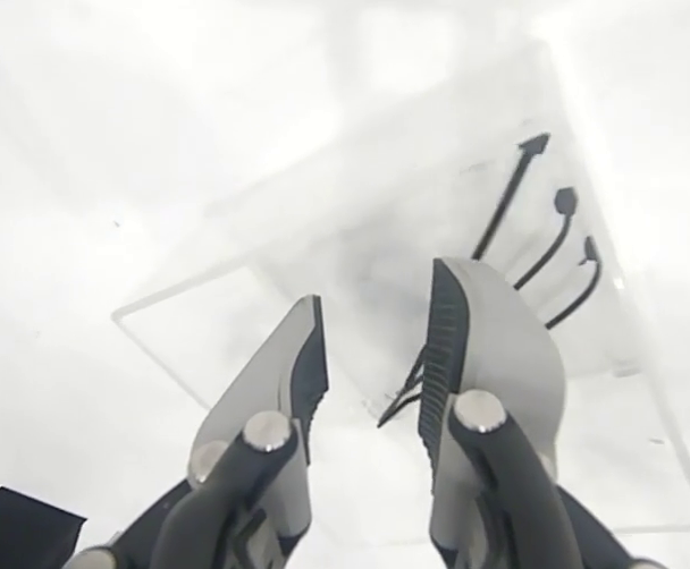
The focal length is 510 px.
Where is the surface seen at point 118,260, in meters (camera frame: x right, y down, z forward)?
(-0.069, -0.007, 0.158)

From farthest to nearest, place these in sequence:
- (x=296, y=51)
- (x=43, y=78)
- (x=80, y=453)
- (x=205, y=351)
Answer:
1. (x=80, y=453)
2. (x=205, y=351)
3. (x=43, y=78)
4. (x=296, y=51)

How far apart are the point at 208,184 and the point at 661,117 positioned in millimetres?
102

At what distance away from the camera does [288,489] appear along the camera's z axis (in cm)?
8.1

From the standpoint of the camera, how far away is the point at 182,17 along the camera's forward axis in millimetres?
108

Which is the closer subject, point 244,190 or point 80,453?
point 244,190

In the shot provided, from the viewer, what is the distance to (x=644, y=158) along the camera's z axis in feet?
0.325

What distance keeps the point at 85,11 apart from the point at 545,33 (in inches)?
3.79

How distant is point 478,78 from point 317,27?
0.034 meters

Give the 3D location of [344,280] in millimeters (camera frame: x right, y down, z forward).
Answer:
(0, -1, 139)

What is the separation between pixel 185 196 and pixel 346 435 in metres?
0.101

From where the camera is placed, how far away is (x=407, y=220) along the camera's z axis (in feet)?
0.401

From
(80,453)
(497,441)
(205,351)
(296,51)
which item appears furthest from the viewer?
(80,453)

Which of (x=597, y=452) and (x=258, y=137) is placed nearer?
(x=258, y=137)

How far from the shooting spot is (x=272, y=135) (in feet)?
0.389

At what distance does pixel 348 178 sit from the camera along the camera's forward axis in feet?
0.394

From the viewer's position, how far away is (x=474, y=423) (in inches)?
3.06

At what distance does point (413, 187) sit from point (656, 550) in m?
0.164

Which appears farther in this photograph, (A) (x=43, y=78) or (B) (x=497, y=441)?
(A) (x=43, y=78)

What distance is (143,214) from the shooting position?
0.473 ft

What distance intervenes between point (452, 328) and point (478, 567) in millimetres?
42

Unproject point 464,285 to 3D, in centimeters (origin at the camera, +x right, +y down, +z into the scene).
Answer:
(2.4, 0.0, 10.1)

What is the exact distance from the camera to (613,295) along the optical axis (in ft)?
0.390
